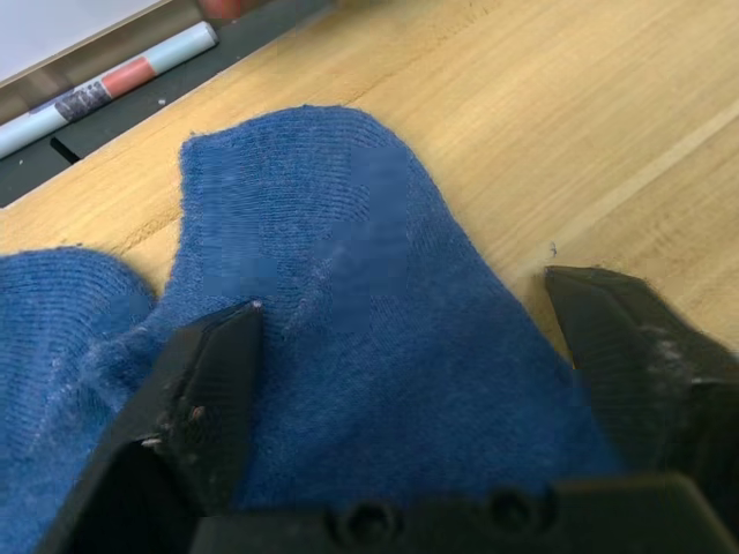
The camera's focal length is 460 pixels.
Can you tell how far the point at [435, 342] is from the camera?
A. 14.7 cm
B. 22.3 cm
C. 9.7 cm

C

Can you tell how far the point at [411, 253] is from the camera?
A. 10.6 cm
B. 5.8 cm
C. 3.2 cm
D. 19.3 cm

A

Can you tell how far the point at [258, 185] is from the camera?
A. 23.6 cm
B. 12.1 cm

B

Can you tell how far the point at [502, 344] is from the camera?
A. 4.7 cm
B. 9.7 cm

B

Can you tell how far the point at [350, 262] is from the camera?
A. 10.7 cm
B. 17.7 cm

A

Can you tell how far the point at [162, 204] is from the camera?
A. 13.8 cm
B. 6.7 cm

A

